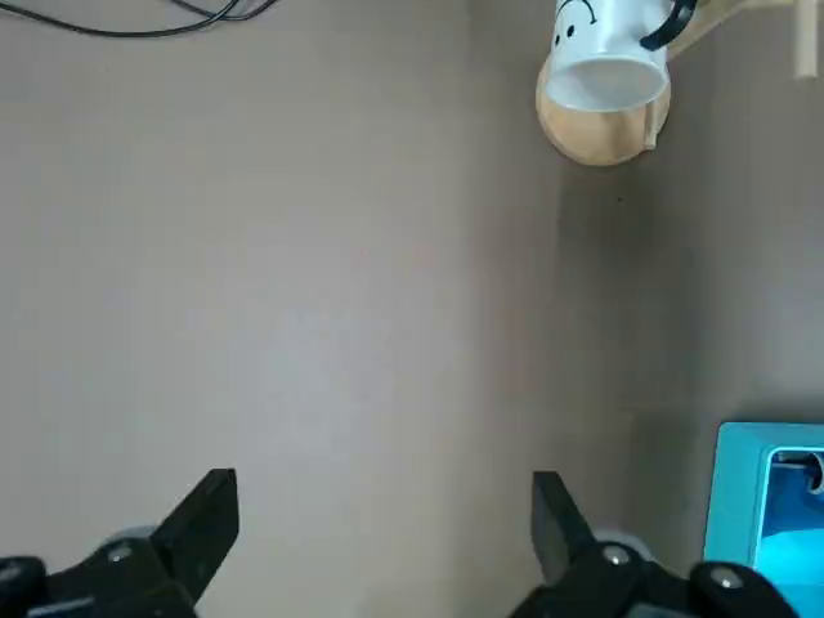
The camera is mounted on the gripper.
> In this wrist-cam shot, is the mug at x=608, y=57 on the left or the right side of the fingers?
Right.
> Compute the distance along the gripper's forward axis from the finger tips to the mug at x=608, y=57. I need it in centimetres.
24 centimetres.
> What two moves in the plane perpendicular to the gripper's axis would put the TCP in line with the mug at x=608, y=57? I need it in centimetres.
Right: 15 centimetres; up: 21 centimetres.
